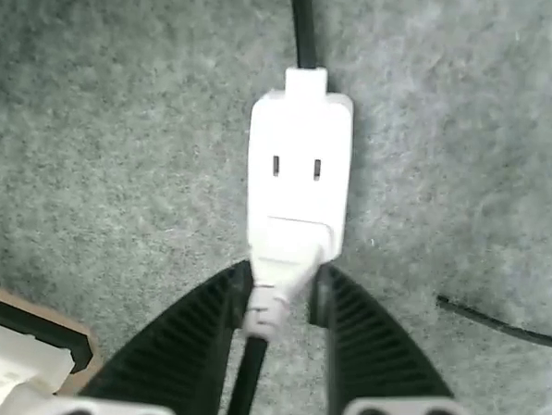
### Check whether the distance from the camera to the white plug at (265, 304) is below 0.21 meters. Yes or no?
Yes.

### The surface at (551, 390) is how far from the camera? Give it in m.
About 0.182 meters.

